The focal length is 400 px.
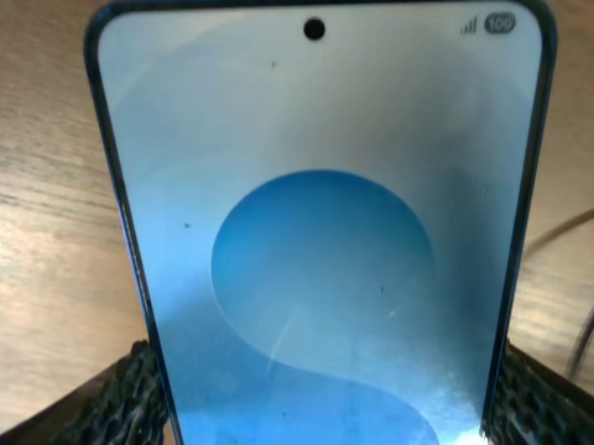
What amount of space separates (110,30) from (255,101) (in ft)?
0.08

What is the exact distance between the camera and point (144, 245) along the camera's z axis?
0.263ft

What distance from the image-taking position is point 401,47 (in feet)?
0.20

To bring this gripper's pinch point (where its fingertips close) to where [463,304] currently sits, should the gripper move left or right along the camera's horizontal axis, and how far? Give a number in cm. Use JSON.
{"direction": "right", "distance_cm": 2.6}

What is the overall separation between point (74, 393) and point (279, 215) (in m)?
0.05

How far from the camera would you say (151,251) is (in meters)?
0.08

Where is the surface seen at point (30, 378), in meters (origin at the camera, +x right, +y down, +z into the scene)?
(-0.183, 0.108, 0.291)

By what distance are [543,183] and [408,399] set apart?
0.16 metres

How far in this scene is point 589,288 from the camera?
0.22 metres

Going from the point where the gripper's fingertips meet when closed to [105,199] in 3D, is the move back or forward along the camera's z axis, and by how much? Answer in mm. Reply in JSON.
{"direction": "forward", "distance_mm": 126}

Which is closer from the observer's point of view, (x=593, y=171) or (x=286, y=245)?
(x=286, y=245)

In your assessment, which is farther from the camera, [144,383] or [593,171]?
[593,171]

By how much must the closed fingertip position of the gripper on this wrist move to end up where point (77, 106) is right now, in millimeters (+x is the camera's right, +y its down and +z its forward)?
(-111, -89, 104)

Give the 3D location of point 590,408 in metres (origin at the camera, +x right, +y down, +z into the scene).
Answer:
(0.046, 0.029, 0.059)

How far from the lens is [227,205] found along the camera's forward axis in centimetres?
7.5

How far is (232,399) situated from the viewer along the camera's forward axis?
0.09 m

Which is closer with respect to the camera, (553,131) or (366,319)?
(366,319)

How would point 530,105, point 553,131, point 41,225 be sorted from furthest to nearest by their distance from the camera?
1. point 41,225
2. point 553,131
3. point 530,105

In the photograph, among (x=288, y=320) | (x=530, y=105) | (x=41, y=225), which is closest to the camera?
(x=530, y=105)

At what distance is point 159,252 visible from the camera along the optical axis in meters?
0.08

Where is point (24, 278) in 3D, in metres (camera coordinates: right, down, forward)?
(-0.161, 0.033, 0.250)

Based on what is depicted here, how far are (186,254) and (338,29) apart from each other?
0.05 meters

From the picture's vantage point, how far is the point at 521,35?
59 mm

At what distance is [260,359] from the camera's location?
8.7 cm

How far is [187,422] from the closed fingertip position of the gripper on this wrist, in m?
0.04

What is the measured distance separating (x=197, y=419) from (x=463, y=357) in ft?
0.20
